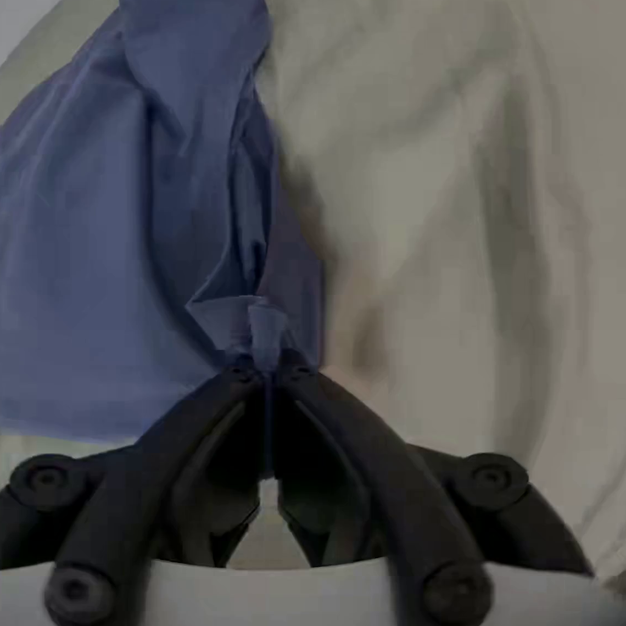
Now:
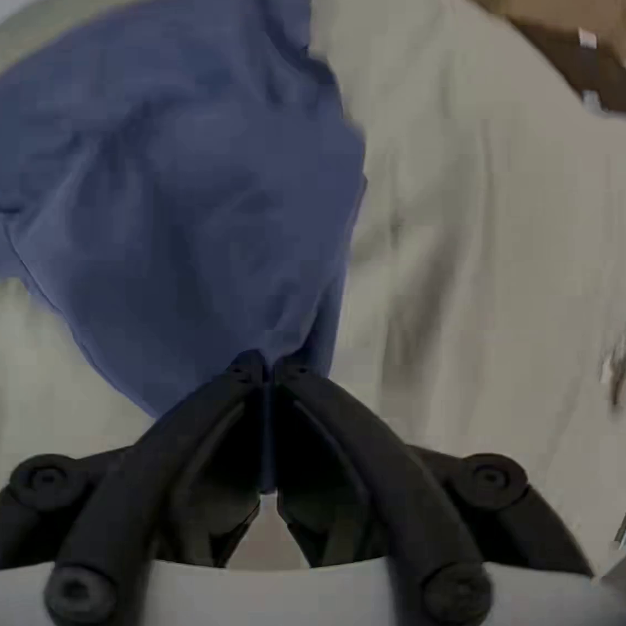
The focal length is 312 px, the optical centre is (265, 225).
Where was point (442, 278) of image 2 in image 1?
[520, 129]
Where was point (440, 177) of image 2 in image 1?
[485, 41]
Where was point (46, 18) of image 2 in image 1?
[57, 34]
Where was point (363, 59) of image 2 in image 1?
out of view
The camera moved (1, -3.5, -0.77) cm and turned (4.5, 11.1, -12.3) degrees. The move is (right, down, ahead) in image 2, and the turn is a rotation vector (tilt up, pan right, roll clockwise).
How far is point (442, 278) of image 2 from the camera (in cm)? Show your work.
Same point in image 1: (520, 129)
Lens distortion: too large to triangulate
Depth: about 12.8 cm
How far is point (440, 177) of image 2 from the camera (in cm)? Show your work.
Same point in image 1: (485, 41)
Lens distortion: too large to triangulate
Depth: about 15.0 cm
